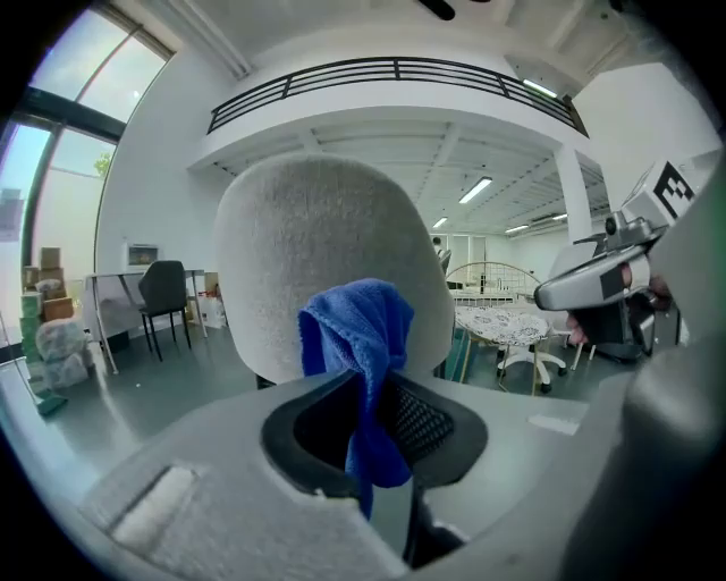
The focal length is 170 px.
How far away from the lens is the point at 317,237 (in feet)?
0.488

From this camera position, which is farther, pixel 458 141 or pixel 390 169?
pixel 390 169

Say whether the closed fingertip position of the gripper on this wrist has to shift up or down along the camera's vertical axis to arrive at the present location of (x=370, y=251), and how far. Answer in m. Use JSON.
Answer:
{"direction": "up", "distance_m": 0.088}

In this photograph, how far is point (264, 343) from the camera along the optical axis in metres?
0.188

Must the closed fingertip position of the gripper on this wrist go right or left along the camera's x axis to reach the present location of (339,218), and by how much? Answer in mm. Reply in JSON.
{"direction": "left", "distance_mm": 30}

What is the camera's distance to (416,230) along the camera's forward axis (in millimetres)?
173

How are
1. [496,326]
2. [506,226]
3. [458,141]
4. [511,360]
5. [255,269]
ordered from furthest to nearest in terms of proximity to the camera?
1. [506,226]
2. [458,141]
3. [511,360]
4. [496,326]
5. [255,269]

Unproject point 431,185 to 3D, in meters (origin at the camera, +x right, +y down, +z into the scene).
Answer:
(1.337, -2.052, 2.990)

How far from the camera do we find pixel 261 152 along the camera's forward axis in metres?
2.006

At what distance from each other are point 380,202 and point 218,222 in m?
0.196

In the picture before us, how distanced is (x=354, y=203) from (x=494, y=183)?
4218mm

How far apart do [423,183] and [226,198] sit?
3895 millimetres

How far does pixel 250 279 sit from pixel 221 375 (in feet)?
4.242

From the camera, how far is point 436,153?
215.0 centimetres

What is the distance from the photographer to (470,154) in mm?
2037

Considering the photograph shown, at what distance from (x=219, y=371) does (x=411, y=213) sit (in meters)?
1.498

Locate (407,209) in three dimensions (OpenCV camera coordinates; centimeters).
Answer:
(4.4, -8.1, 16.3)

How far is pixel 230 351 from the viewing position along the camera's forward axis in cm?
127.7

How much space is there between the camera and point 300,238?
5.83 inches

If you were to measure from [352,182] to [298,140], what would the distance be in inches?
109.86

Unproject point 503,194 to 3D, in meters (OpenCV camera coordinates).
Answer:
(3.214, -2.180, 3.040)

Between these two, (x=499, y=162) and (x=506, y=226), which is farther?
(x=506, y=226)

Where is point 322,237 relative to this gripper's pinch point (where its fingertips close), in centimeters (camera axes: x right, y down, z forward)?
(-4.6, -9.9, 3.9)

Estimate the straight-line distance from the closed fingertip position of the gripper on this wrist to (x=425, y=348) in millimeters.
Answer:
137

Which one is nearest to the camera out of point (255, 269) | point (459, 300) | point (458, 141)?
point (255, 269)

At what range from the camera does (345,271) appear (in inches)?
6.24

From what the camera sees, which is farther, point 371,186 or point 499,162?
point 499,162
